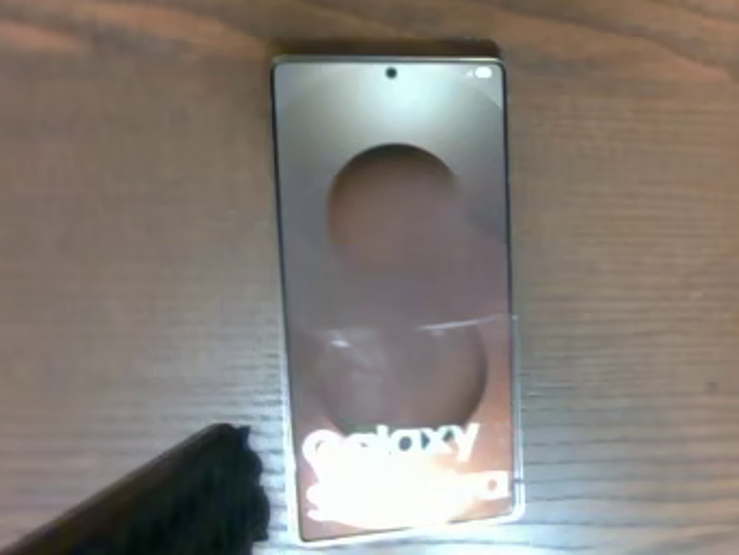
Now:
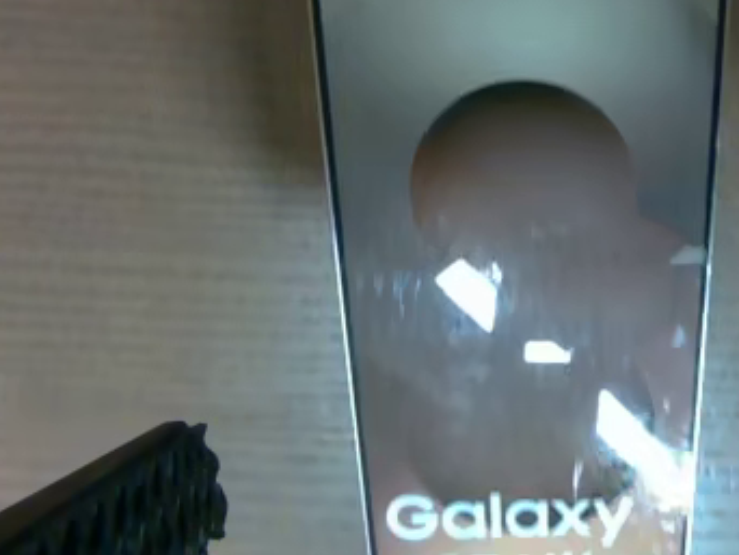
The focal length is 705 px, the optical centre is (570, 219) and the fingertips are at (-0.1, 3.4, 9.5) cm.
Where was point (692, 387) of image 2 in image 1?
[511, 343]
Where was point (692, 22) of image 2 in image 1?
[489, 109]
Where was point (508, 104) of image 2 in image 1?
[386, 158]
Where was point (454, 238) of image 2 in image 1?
[355, 246]
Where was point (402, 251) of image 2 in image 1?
[322, 255]
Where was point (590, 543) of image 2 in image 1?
[451, 459]
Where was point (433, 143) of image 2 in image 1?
[341, 184]
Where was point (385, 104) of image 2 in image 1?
[311, 161]
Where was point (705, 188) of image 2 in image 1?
[505, 206]
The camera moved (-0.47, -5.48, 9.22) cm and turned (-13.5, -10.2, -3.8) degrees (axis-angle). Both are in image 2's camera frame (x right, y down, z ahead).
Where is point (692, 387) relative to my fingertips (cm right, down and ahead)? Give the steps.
Match in image 1: (511, 343)
Lens distortion: small
With the camera's turn undone = (511, 343) rotated by (13.5, 10.2, 3.8) degrees = (635, 175)
Shift in y = 175 - 387 = -212 px
Pixels from centre = 175 - 219 = -44 px
Depth = (focal length * move down - pixels from centre * move ahead) / shift = (705 * (-5.48) - (-44) * 9.22) / (-212) = (-3863.4 - (-405.68)) / (-212) = -3457.72 / (-212) = 16.3 cm
Right of the camera = (x - centre x) * depth / focal length = (692 - 570) * 16.3 / 705 = 2.8 cm
Down from the camera = (y - centre y) * depth / focal length = (387 - 219) * 16.3 / 705 = 3.9 cm
Offset = (right, down, depth) - fingertips = (2.8, 3.9, 16.3) - (-0.1, 3.4, 9.5) = (2.9, 0.5, 6.8) cm
If I closed now, would that point be between the fingertips? no
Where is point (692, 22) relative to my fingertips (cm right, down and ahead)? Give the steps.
Match in image 1: (489, 109)
Lens distortion: small
With the camera's turn undone = (489, 109) rotated by (13.5, 10.2, 3.8) degrees = (628, -72)
Shift in y = -72 - 22 = -94 px
Pixels from centre = -72 - 219 = -291 px
Depth = (focal length * move down - pixels from centre * move ahead) / shift = (705 * (-5.48) - (-291) * 9.22) / (-94) = (-3863.4 - (-2683.02)) / (-94) = -1180.38 / (-94) = 12.6 cm
Right of the camera = (x - centre x) * depth / focal length = (692 - 570) * 12.6 / 705 = 2.2 cm
Down from the camera = (y - centre y) * depth / focal length = (22 - 219) * 12.6 / 705 = -3.5 cm
Offset = (right, down, depth) - fingertips = (2.2, -3.5, 12.6) - (-0.1, 3.4, 9.5) = (2.3, -6.9, 3.1) cm
If I closed now, would that point be between the fingertips? no
